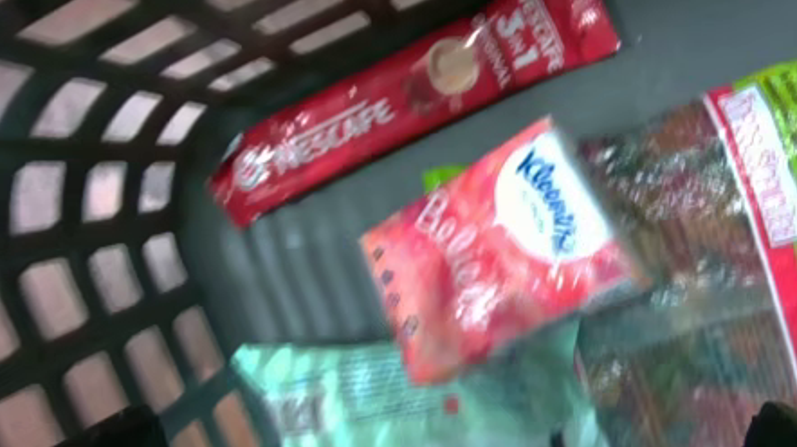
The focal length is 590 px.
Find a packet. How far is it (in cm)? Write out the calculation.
Position in the image: (540, 35)
Edges: (211, 182), (600, 0)
Span in the image = √((600 - 211)² + (182 - 0)²) = 429 px
Physical span ≈ 15.4 cm
Distance from the camera = focal length × physical span / span in the image = 590 × 15.4 / 429 = 21.2 cm
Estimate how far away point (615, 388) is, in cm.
20.0
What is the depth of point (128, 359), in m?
0.184
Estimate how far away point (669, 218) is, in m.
0.187
